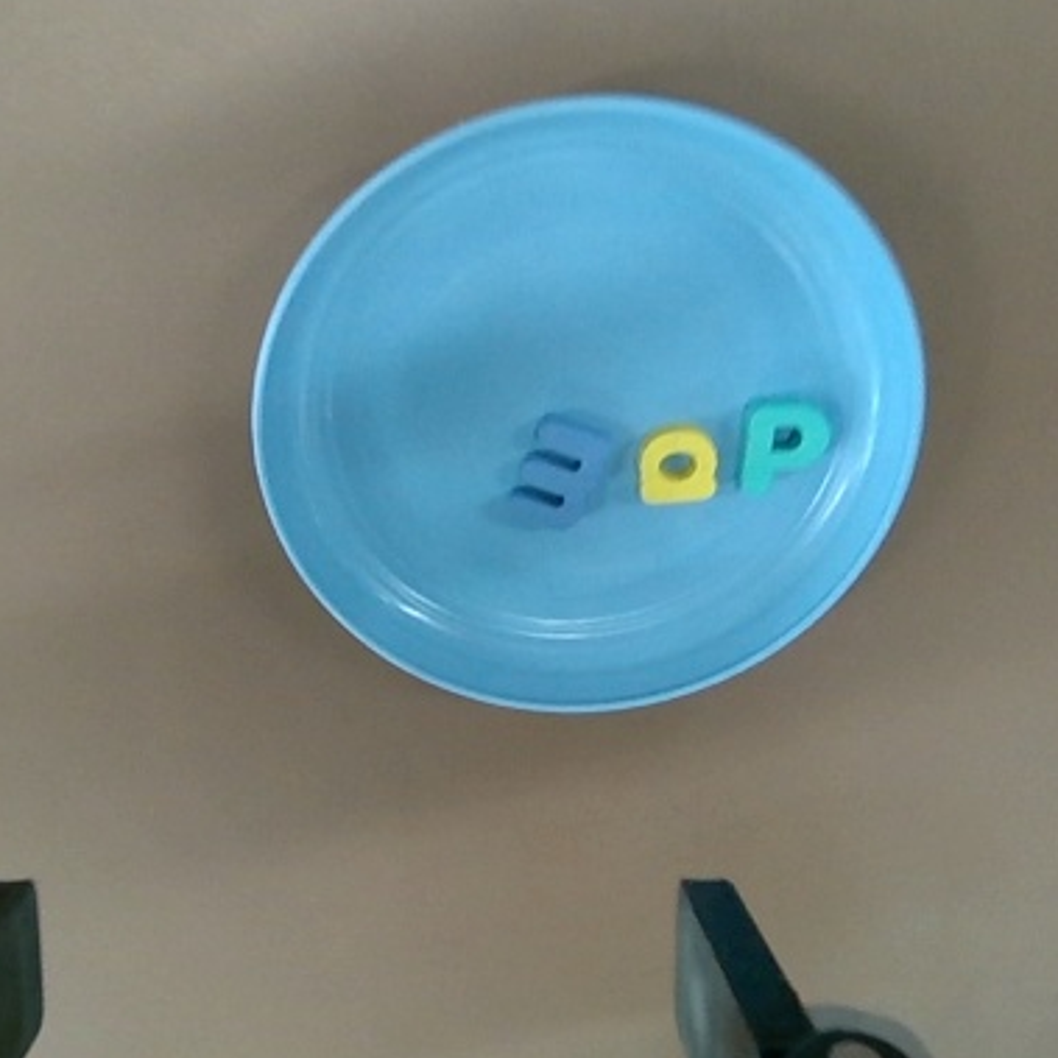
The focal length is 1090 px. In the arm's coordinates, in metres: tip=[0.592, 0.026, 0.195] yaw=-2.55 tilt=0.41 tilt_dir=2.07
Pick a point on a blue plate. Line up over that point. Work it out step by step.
Blue plate: at (609, 266)
Spot straight below the gripper: (420, 394)
Gap right in the image ≈ 0.056 m
Gap up in the image ≈ 0.039 m
Image right, in the arm's axes = (cos(yaw), sin(yaw)) = (cos(-2.55), sin(-2.55)) = (-0.830, -0.558)
Image up, in the arm's axes = (-sin(yaw), cos(yaw)) = (0.558, -0.830)
Move = gap right * image right + gap up * image up = 0.056 * (-0.830, -0.558) + 0.039 * (0.558, -0.830) = (-0.025, -0.064) m
Goal = tip + move = (0.592, 0.026) + (-0.025, -0.064) = (0.567, -0.038) m
Length of the move = sqrt((-0.025)^2 + (-0.064)^2) = 0.069 m
Lined up before the move (within 0.02 m)? 0.069 >= 0.02, so no
